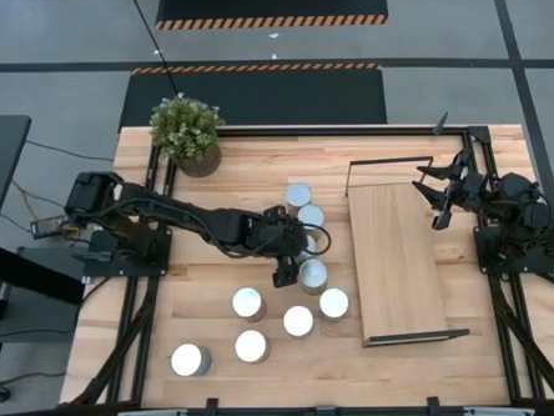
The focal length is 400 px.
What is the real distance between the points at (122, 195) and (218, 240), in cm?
18.0
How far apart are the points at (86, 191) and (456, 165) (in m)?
0.717
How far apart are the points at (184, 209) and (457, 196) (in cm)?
54.7
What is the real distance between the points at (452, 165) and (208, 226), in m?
0.517
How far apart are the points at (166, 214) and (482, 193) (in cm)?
62.9
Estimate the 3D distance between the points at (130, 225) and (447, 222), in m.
0.666
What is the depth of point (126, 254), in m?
0.905
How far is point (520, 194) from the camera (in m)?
0.765
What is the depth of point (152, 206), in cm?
67.9
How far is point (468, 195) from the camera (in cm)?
78.3
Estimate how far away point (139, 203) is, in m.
0.668
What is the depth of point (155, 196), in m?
0.686
